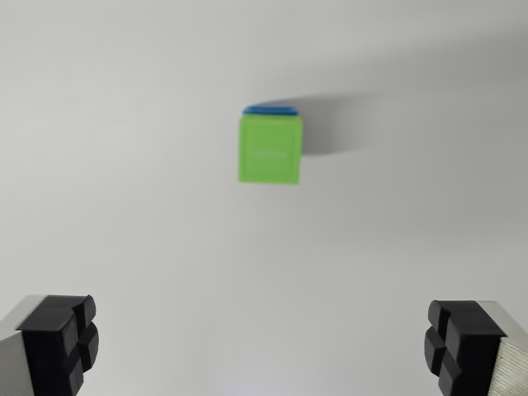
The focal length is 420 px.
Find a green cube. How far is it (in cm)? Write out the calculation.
Location: (270, 138)
Endpoints: (239, 147), (301, 150)
Size in the image = √((301 − 239)² + (150 − 147)²) = 62 px
Physical size ≈ 5.3 cm
Distance from the camera = focal length × physical size ÷ size in the image = 420 × 5.3 ÷ 62 = 35.9 cm
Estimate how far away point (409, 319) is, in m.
0.515
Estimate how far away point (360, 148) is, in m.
0.455
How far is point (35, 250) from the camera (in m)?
0.493
